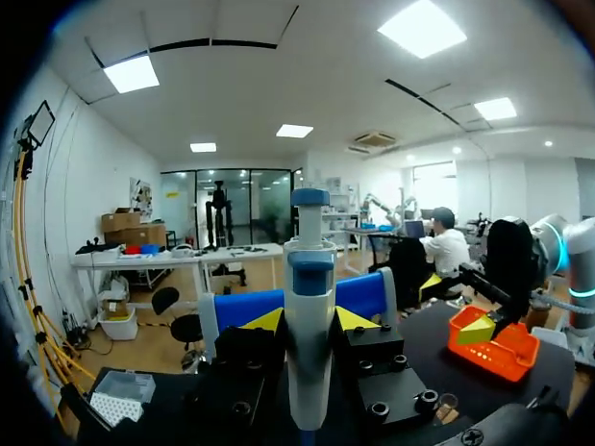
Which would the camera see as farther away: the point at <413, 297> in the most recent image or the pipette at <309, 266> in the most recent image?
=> the point at <413, 297> in the most recent image
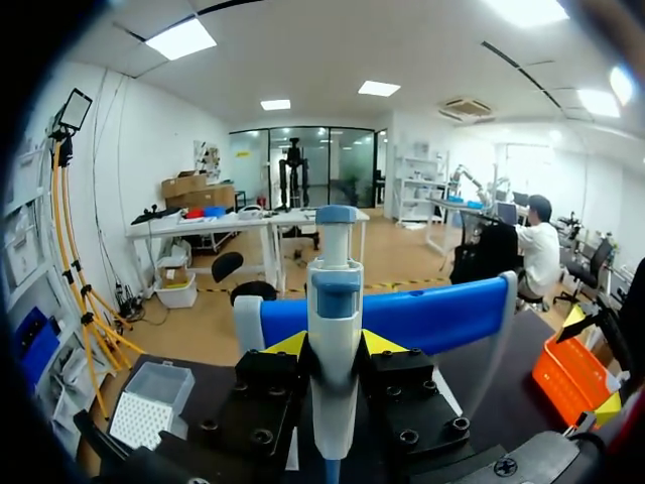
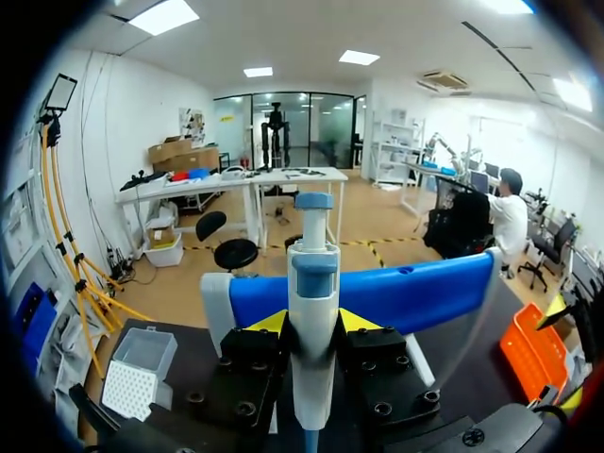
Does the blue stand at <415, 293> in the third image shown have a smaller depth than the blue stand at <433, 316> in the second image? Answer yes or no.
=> yes
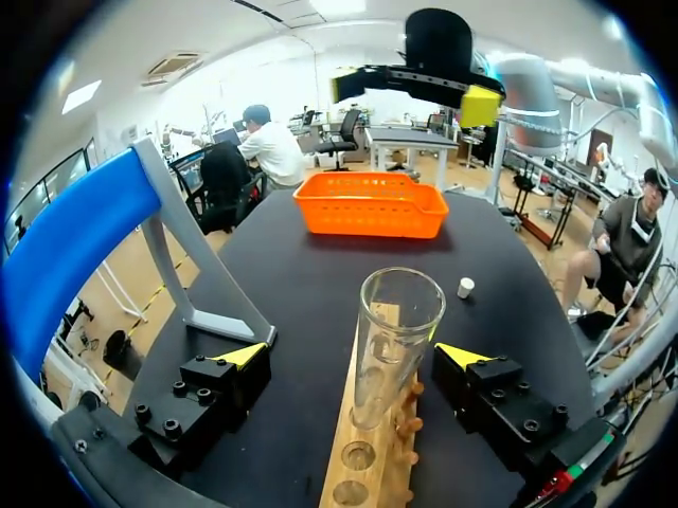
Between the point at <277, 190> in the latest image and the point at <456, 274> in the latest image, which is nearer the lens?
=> the point at <456, 274> in the latest image
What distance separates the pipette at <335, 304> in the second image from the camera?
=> 0.09 metres
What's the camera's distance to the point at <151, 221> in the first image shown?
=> 3.97 metres
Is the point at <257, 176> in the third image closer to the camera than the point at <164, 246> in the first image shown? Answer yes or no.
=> yes
